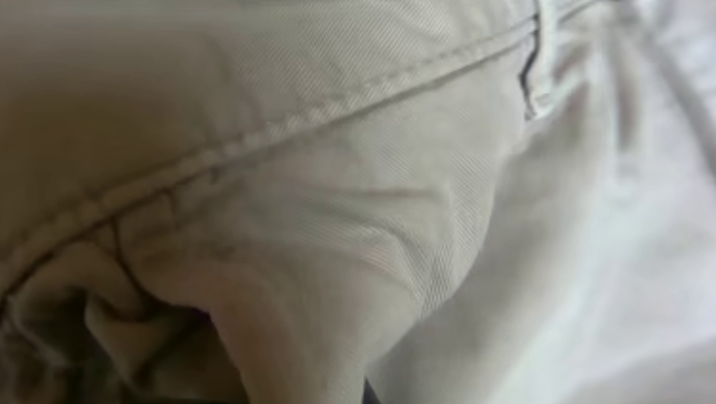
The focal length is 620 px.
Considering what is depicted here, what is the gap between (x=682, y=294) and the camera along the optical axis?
0.259 meters

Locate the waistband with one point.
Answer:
(317,105)

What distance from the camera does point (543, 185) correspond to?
233 millimetres

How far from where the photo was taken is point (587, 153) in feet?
0.772

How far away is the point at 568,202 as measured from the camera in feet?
0.780

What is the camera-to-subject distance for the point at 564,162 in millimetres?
234
